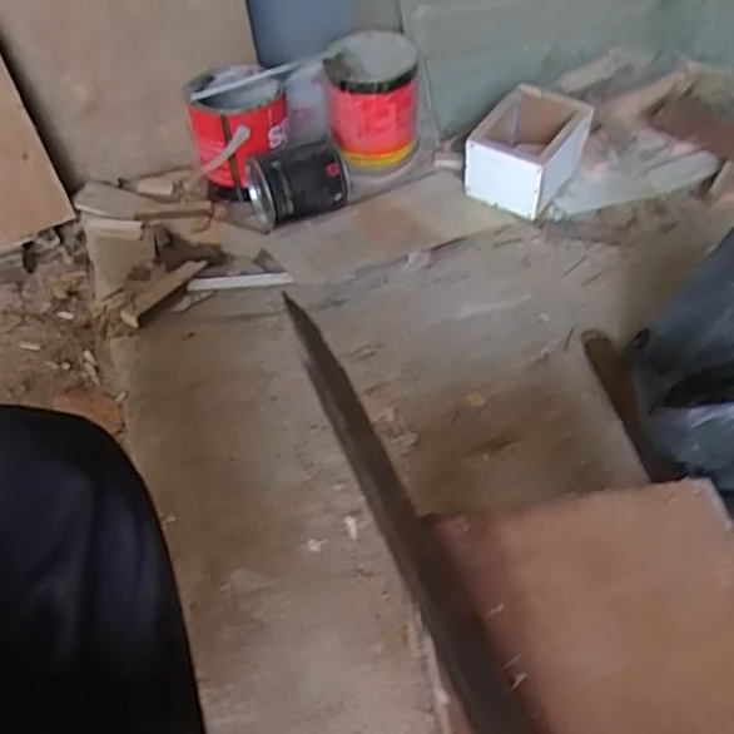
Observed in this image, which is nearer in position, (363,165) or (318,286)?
(318,286)

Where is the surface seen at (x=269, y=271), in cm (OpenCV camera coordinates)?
(-13.9, -13.7, 103.9)

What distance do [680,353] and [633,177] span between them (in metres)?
0.505

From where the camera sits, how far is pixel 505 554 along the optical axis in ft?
1.629

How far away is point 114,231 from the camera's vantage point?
111.5cm

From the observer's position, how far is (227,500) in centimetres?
78.7

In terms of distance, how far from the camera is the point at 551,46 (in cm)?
128.1

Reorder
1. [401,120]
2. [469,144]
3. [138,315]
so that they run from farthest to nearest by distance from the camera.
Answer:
[401,120]
[469,144]
[138,315]

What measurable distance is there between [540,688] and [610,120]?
3.561ft

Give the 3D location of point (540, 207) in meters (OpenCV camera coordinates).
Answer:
(0.260, -0.240, 1.089)

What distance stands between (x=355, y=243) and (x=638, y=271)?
0.404 m

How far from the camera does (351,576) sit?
0.709m

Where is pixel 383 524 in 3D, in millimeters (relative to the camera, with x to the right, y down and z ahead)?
(11, 105, 482)

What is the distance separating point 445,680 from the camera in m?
0.440

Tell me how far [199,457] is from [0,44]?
668 millimetres

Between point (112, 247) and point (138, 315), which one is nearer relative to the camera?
point (138, 315)

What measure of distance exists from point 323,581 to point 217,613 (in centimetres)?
10.7

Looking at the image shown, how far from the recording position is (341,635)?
672 millimetres

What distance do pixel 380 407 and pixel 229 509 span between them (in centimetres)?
21.2

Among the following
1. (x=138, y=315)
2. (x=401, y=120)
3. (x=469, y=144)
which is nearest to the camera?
(x=138, y=315)

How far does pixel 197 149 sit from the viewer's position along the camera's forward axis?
1.184 metres

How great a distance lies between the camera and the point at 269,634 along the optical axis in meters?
0.680

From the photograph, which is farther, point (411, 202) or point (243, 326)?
point (411, 202)
